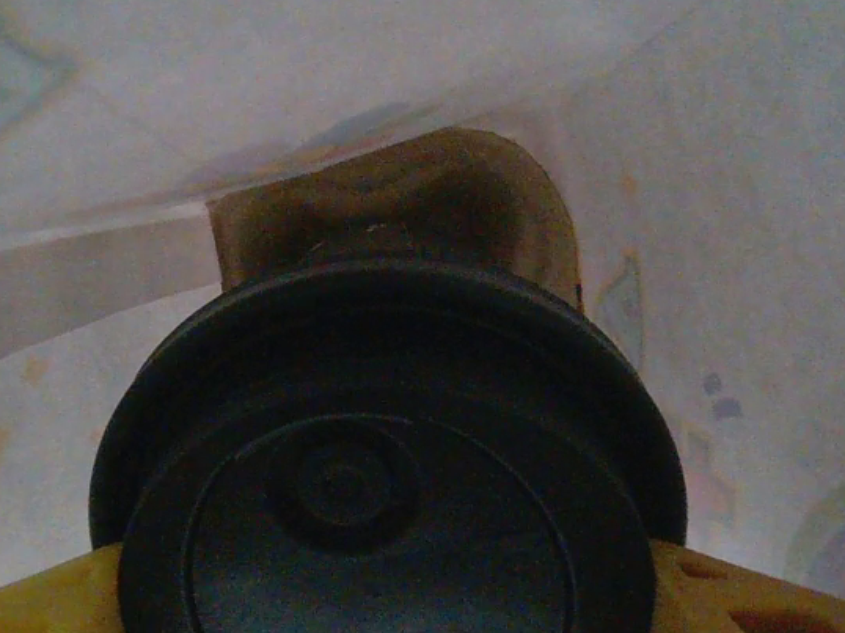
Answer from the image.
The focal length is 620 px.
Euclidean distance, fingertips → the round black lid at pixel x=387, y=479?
about 1.1 in
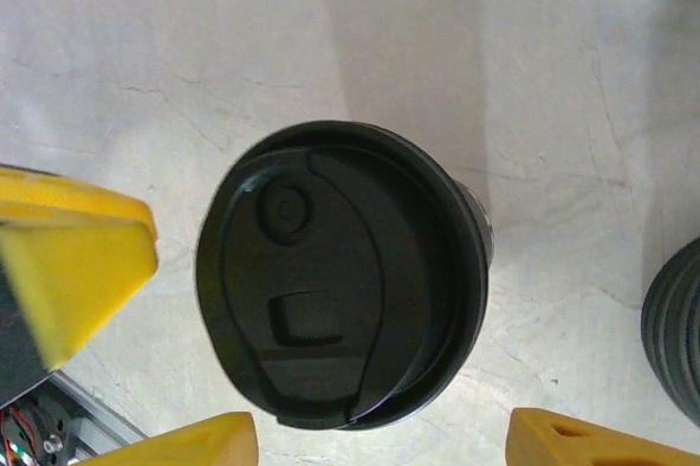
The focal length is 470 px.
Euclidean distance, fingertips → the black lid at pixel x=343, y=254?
about 1.7 in
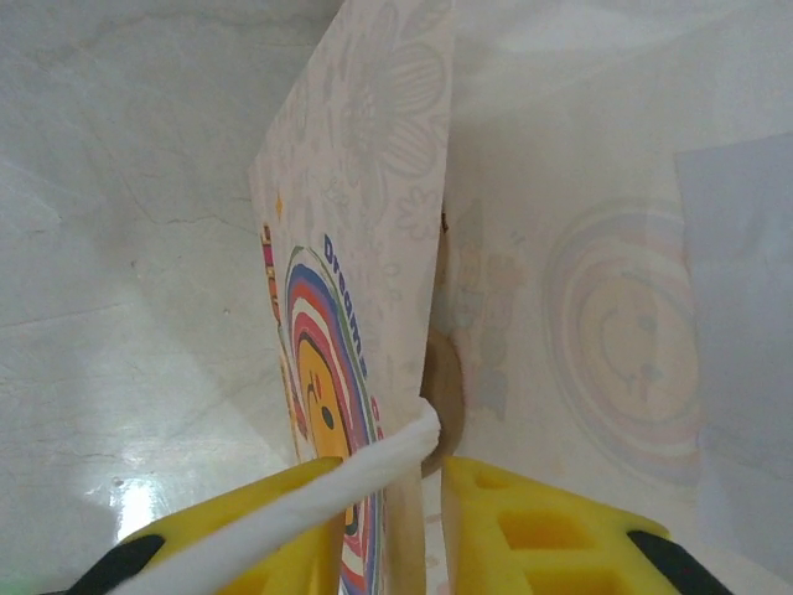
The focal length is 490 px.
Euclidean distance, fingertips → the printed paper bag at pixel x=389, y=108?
about 2.7 in
